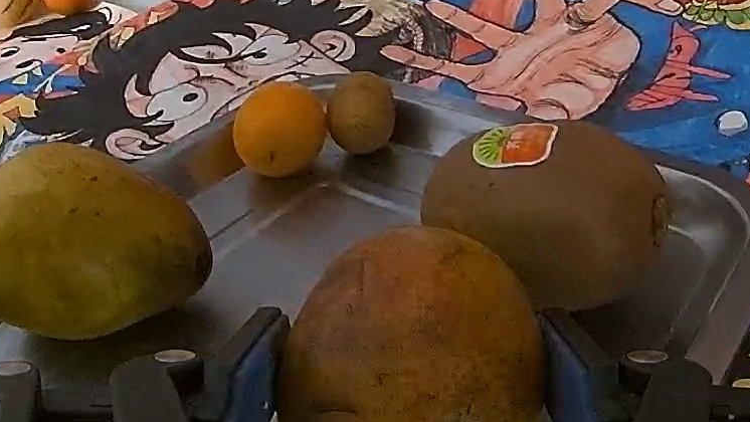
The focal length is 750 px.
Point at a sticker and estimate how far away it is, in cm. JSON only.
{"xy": [516, 145], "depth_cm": 17.7}
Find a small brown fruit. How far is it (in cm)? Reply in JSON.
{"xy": [362, 111], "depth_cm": 26.0}
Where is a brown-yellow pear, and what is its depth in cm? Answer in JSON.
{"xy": [413, 375], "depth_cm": 10.9}
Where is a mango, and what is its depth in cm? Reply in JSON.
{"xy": [81, 241], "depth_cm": 17.3}
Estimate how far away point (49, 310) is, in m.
0.171
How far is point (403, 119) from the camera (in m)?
0.276
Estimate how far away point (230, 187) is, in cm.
25.6
